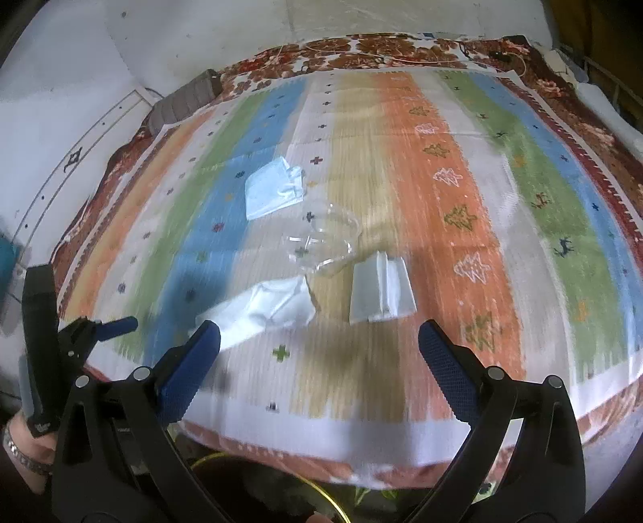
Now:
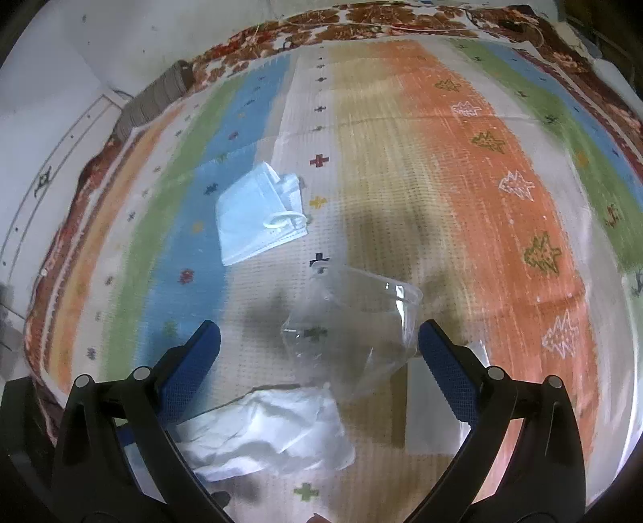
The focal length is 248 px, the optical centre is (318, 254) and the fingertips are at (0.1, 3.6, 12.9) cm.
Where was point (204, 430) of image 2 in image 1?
[220, 311]
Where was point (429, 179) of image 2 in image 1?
[384, 172]
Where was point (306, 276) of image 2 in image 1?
[299, 223]
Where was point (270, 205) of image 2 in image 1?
[282, 181]
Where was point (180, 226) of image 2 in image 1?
[214, 197]
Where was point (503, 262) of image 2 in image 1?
[427, 221]
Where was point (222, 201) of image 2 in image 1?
[251, 179]
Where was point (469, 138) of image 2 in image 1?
[421, 148]
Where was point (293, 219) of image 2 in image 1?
[295, 192]
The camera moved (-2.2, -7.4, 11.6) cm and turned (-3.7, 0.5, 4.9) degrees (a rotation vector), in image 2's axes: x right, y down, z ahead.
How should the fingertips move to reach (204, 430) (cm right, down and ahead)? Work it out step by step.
In image 1: (220, 311)
Lens distortion: too large to triangulate
Depth by eye ≈ 13.6 cm
Right of the camera ≈ -8.6 cm
Down from the camera ≈ 13.2 cm
From the fingertips = (right, down, depth) − fingertips = (-8.6, 13.2, 13.6) − (0.1, 3.6, 12.9) = (-8.7, 9.6, 0.7) cm
Between the fingers? no
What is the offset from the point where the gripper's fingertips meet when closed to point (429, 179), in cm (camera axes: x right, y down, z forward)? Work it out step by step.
In image 1: (384, 172)
Lens distortion: too large to triangulate
Depth by eye ≈ 19.9 cm
Right of the camera ≈ 9.9 cm
Down from the camera ≈ -6.7 cm
From the fingertips = (right, down, depth) − fingertips = (9.9, -6.7, 19.9) − (0.1, 3.6, 12.9) = (9.8, -10.3, 7.0) cm
Between the fingers? no
